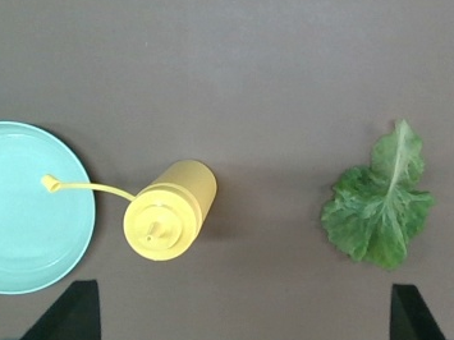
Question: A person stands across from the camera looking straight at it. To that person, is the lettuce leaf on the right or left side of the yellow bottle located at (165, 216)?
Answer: Left

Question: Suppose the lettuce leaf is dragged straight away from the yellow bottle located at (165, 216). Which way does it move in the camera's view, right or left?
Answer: Right

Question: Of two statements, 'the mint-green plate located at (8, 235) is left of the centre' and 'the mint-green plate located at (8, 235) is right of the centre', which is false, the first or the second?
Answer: The second

